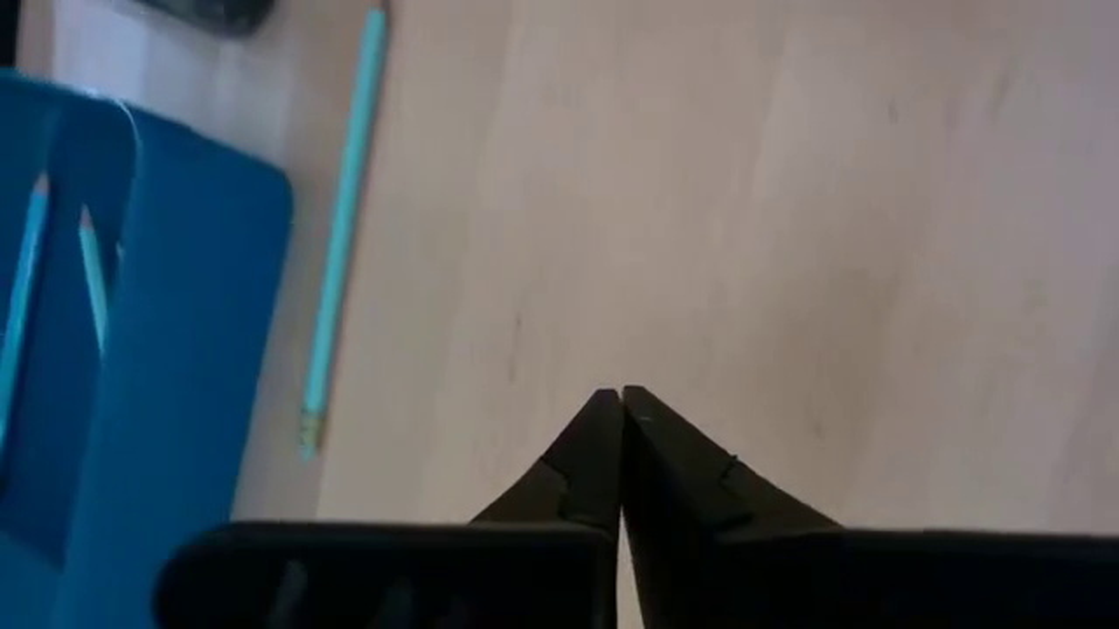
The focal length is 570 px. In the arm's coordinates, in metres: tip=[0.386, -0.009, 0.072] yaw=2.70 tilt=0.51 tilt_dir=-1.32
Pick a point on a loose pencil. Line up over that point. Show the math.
Loose pencil: at (341, 221)
Where the gripper would land: (678, 387)
Error right in the picture ≈ -0.133 m
Error up in the picture ≈ 0.063 m
Picture right, in the arm's axes = (cos(yaw), sin(yaw)) = (cos(2.70), sin(2.70)) = (-0.904, 0.427)
Picture up, in the arm's axes = (-sin(yaw), cos(yaw)) = (-0.427, -0.904)
Move = error right × picture right + error up × picture up = -0.133 × (-0.904, 0.427) + 0.063 × (-0.427, -0.904) = (0.093, -0.114) m
New position = tip + move = (0.386, -0.009) + (0.093, -0.114) = (0.479, -0.123) m
Length of the move = √(0.093² + (-0.114)²) = 0.147 m
Already lined up (within 0.02 m)? 0.147 ≥ 0.02, so no
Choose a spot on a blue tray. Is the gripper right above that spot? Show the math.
Blue tray: at (158, 350)
Where the gripper would land: (678, 387)
Error right in the picture ≈ -0.171 m
Error up in the picture ≈ 0.012 m
Picture right, in the arm's axes = (cos(yaw), sin(yaw)) = (cos(2.70), sin(2.70)) = (-0.904, 0.427)
Picture up, in the arm's axes = (-sin(yaw), cos(yaw)) = (-0.427, -0.904)
Move = error right × picture right + error up × picture up = -0.171 × (-0.904, 0.427) + 0.012 × (-0.427, -0.904) = (0.149, -0.084) m
New position = tip + move = (0.386, -0.009) + (0.149, -0.084) = (0.535, -0.093) m
Length of the move = √(0.149² + (-0.084)²) = 0.171 m
Lined up (within 0.02 m)? 0.171 ≥ 0.02, so no
